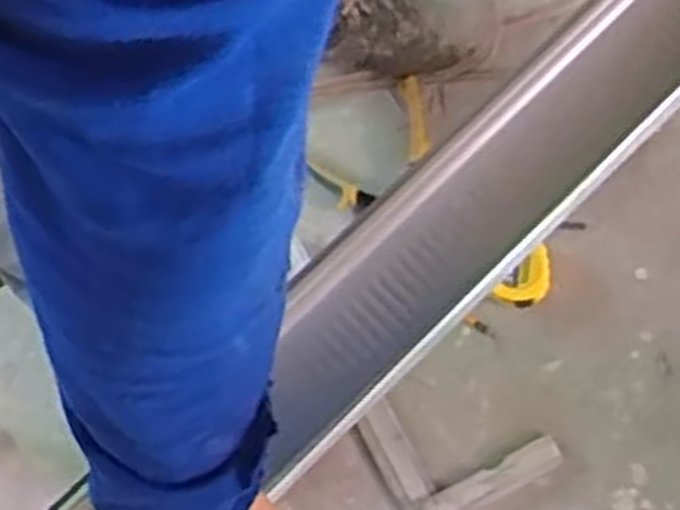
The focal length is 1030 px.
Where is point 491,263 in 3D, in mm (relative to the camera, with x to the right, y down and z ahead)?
(83, 5, 563)

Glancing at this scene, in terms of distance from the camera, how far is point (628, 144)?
0.557 meters

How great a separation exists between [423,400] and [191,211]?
0.801 meters

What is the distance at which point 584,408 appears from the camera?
1017 millimetres

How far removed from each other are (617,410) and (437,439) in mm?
179

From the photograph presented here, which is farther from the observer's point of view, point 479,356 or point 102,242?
point 479,356

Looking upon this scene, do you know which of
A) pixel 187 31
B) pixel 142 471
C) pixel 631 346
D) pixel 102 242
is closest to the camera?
pixel 187 31

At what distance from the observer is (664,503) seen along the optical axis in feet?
3.266

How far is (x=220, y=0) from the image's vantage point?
0.694ft

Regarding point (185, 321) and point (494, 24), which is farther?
point (494, 24)

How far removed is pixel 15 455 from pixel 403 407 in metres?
0.411

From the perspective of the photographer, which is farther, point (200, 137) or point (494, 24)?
point (494, 24)

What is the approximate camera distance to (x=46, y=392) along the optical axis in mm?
1107

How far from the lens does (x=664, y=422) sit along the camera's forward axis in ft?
3.315

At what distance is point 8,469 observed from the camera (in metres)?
1.066

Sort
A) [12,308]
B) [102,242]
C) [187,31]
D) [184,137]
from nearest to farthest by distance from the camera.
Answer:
1. [187,31]
2. [184,137]
3. [102,242]
4. [12,308]

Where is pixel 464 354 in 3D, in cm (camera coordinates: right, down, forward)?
(12.7, 10.2, 104.9)

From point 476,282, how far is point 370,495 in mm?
506

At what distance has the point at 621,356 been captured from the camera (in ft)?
3.369

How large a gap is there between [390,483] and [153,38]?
0.845 m

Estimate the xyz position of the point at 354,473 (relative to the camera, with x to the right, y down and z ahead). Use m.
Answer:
(0.015, 0.217, 1.019)

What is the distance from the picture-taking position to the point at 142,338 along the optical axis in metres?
0.305

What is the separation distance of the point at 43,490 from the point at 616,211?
0.665 meters
